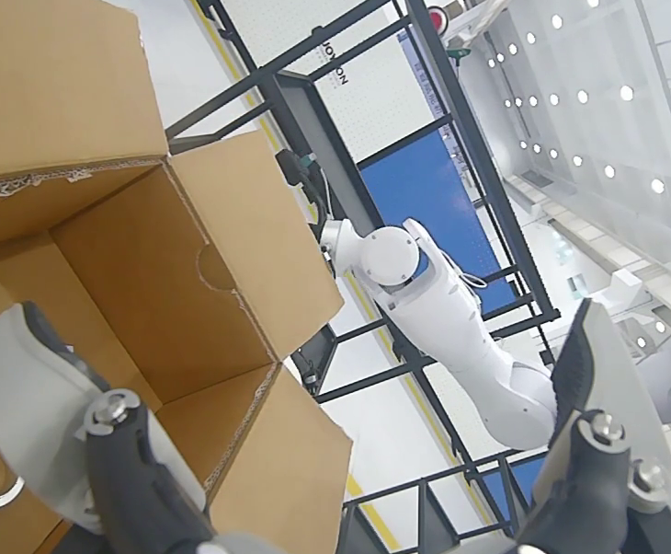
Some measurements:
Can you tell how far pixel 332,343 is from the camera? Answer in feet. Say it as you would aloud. Five feet.
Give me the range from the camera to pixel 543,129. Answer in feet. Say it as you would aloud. Twenty-one feet.
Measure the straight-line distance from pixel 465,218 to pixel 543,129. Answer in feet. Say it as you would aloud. Fifteen feet.
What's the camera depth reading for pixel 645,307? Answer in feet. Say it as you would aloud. Eighteen feet.
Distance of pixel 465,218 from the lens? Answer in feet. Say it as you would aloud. Ten feet.
